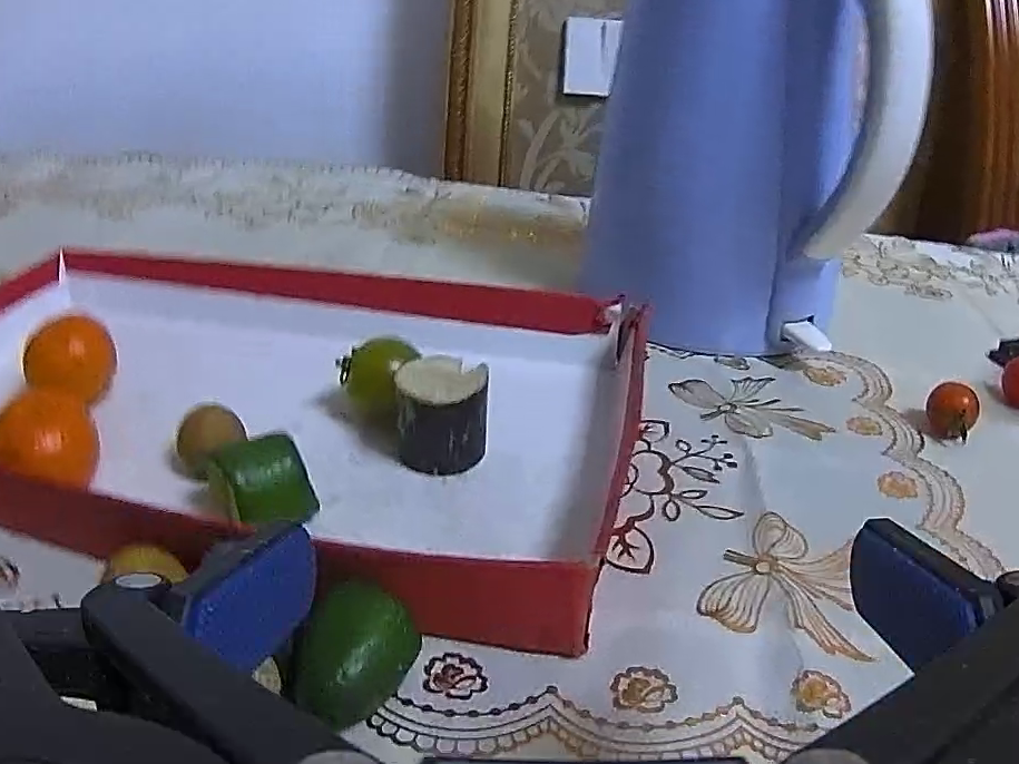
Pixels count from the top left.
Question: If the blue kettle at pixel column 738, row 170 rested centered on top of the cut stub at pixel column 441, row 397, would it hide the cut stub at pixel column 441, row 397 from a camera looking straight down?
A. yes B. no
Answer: A. yes

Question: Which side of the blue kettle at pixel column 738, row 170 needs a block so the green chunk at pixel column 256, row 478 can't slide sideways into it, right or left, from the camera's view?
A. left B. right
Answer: A. left

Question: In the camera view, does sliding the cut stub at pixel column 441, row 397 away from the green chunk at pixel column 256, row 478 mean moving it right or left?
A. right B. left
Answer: A. right

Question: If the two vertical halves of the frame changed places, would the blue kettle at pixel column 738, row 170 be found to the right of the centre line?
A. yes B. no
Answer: B. no

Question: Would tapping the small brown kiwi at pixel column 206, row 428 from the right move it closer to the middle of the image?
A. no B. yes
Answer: A. no

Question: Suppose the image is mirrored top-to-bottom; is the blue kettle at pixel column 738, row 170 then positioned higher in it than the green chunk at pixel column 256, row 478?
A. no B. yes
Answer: A. no

